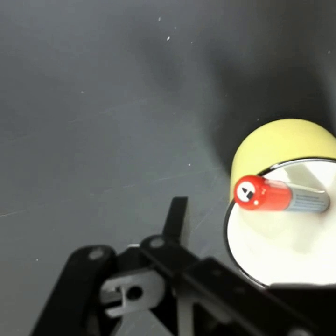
In this image, the depth of the marker at (278, 195) is roughly 17 cm.
In this image, the depth of point (64, 15) is roughly 24 cm.
In this image, the depth of point (31, 304) is roughly 38 cm.
In this image, the depth of point (245, 189) is roughly 16 cm.
